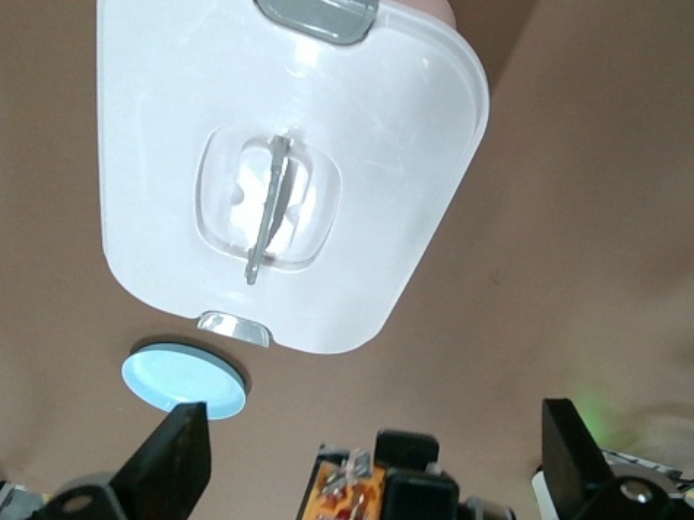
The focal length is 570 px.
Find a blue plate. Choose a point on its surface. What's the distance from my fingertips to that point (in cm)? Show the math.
Where the fingertips would meet: pixel (375, 411), depth ≈ 16.4 cm
Blue plate: pixel (170, 374), depth ≈ 84.5 cm
Forward = object depth - fingertip depth = 84.5 - 16.4 = 68.1 cm
Right of the fingertips ≈ -35.3 cm
Down from the fingertips ≈ 19.5 cm
Straight-line distance = √(forward² + right² + down²) = √(68.1² + (-35.3)² + 19.5²) = 79.1 cm
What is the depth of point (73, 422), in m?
0.998
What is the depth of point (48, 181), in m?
0.618
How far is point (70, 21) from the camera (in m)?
0.490
